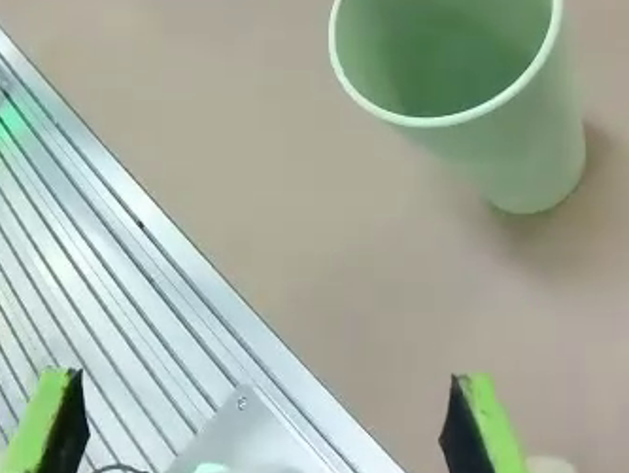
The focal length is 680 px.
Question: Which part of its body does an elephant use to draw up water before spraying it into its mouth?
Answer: An elephant uses its trunk to draw up water.

Question: Can you tell how far the surface at (67, 345) is from the camera? Roughly is fine.
Answer: 690mm or so.

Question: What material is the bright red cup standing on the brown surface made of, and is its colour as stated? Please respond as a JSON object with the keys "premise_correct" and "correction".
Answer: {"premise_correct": false, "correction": "The cup is pale green rather than bright red, and its material cannot be confirmed from the photo."}

Question: how far away is the point at pixel (459, 59) from the camera in this shot
Roughly is fine.
Answer: Roughly 317mm.

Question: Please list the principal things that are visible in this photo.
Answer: The photo shows a pale green cup, a brownish surface, a grooved silver metal panel with a plate fixed to it, and two green-and-black gripper fingers.

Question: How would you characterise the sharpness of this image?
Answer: Somewhat soft, with limited fine detail.

